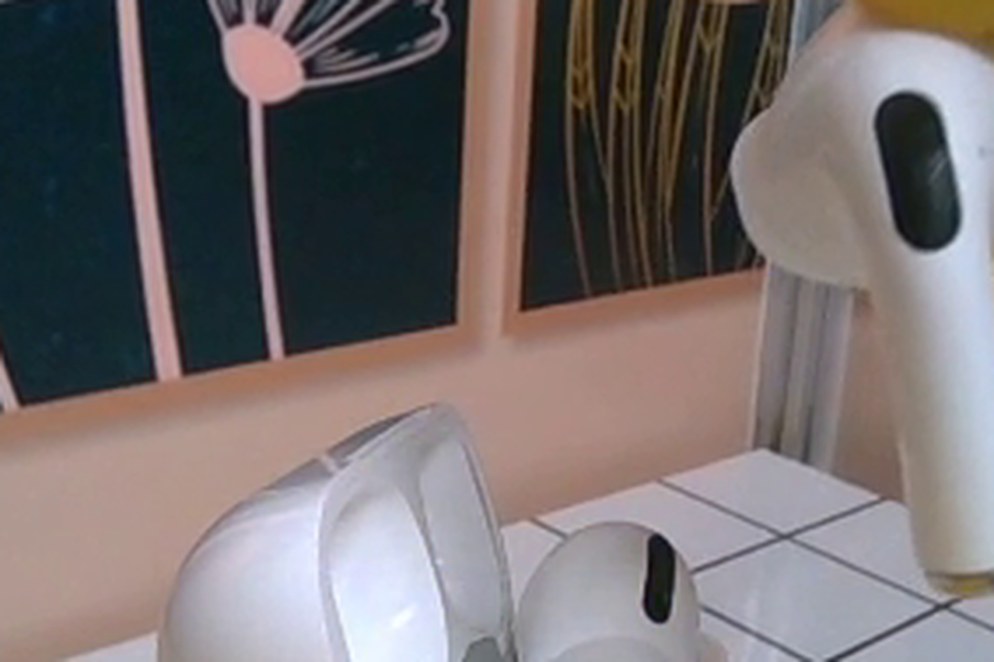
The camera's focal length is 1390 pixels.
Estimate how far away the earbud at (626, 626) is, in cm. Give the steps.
Actual size ≈ 1.4 cm
Opposite edges: (516, 626), (698, 626)
Apparent size = 698 − 516 = 182 px
Distance from the camera = focal length × actual size ÷ apparent size = 1390 × 1.4 ÷ 182 = 10.7 cm
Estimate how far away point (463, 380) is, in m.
0.728
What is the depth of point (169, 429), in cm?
61.4
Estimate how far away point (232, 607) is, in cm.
7.3
